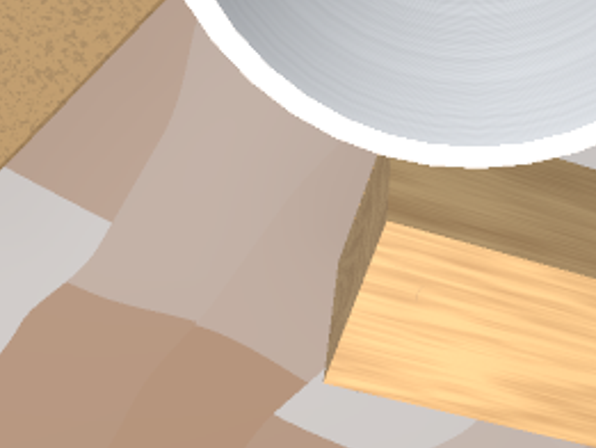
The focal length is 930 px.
[request] Is it more than 9.4 inches from the camera to the spot at <341, 49>? Return a boolean.
[reply] false
[request] what is distance of the spot at <560, 174> to the camera
(Unit: inches) Reply in plain English.
[reply] The image puts the spot at <560, 174> at a depth of 8.8 inches.
[request] 10 inches — is the spot at <412, 60> closer than that to the camera? Return a boolean.
[reply] true
[request] The spot at <343, 364>: less than 4 inches from camera? Return a boolean.
[reply] false
[request] In terms of depth, which comes first from the camera: the spot at <318, 229> or the spot at <594, 248>? Reply in plain English.
[reply] Out of the spot at <318, 229> and the spot at <594, 248>, closest to the camera is the spot at <594, 248>.
[request] distance camera the spot at <119, 435>
(Unit: inches) Reply in plain English.
[reply] The range from the camera to the spot at <119, 435> is 12.3 inches.
[request] Please estimate how far the spot at <119, 435> lies from the spot at <560, 174>. (Unit: inches) Reply in plain English.
[reply] As the crow flies, the spot at <119, 435> to the spot at <560, 174> is 6.8 inches.
